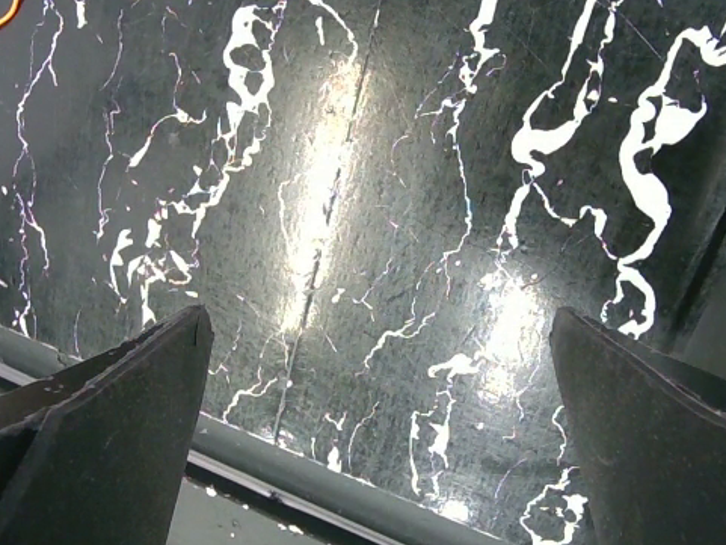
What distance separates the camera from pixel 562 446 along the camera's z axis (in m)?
0.257

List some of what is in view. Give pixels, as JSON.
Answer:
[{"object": "orange cables", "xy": [2, 23]}]

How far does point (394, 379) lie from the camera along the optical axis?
0.275 m

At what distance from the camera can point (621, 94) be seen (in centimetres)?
21.1

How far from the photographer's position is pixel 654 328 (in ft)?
0.756

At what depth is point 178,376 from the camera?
0.128 meters

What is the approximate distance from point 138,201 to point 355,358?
13.1 centimetres

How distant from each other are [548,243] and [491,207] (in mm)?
27

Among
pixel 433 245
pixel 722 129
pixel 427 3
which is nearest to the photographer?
pixel 722 129

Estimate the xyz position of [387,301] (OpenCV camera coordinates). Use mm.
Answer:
(11, 13, 265)

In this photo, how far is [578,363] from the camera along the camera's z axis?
12.7cm

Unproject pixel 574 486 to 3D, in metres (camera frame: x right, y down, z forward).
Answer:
(0.093, 0.094, 0.261)

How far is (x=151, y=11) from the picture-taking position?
262 mm

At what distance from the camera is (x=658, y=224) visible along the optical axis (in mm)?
219

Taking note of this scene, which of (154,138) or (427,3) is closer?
(427,3)

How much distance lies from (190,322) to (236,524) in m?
0.231

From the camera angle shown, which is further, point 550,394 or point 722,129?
point 550,394

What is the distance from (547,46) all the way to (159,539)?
19.9 centimetres
